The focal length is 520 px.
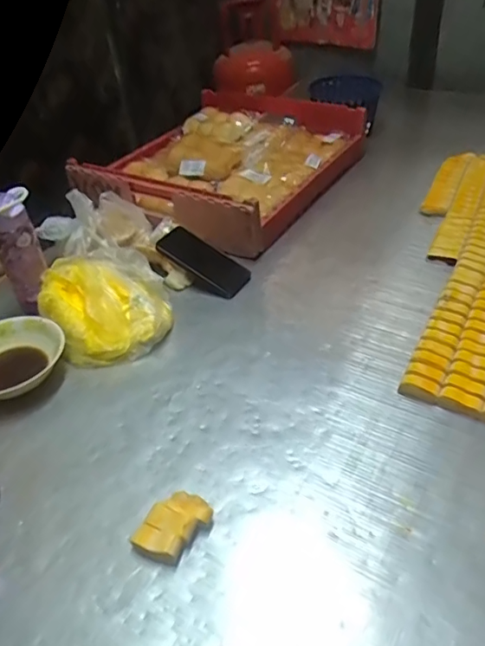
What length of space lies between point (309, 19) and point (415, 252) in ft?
3.744

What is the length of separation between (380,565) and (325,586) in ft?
0.206

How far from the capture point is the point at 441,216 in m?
1.036

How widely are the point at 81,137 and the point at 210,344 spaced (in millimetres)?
1020

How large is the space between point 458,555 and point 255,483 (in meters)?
0.231

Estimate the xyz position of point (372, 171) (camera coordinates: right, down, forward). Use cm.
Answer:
(29.7, -34.6, 118.4)

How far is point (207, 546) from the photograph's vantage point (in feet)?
1.877

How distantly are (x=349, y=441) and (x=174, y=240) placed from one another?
18.95 inches

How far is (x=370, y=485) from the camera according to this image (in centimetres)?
61.3

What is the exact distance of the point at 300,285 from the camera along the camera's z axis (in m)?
0.931

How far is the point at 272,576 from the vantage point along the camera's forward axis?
1.786ft

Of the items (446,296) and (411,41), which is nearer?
(446,296)

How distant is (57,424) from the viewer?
0.712 metres

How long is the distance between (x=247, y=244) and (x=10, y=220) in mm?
405

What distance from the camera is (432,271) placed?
2.969 ft

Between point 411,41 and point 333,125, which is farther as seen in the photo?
point 411,41

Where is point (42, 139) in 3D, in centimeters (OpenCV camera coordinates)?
(-55.5, -50.9, 144.5)

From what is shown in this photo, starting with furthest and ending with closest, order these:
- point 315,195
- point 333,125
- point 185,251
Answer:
point 333,125, point 315,195, point 185,251

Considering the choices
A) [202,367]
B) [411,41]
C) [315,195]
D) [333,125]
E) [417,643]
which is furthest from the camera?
[411,41]

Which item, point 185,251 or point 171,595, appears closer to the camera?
point 171,595

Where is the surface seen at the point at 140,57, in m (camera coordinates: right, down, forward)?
(-0.305, -0.795, 1.558)

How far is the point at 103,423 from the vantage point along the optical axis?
713 millimetres

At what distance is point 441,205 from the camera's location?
104.1 centimetres
